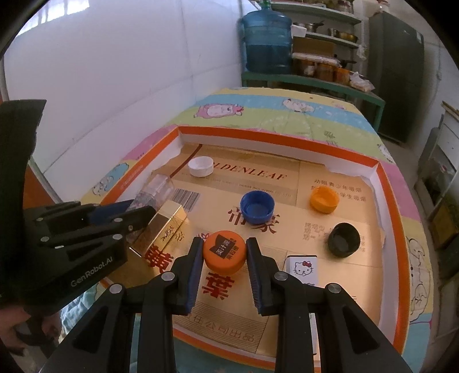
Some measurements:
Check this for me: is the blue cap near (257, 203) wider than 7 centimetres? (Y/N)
N.
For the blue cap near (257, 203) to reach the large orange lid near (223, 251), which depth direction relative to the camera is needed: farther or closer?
closer
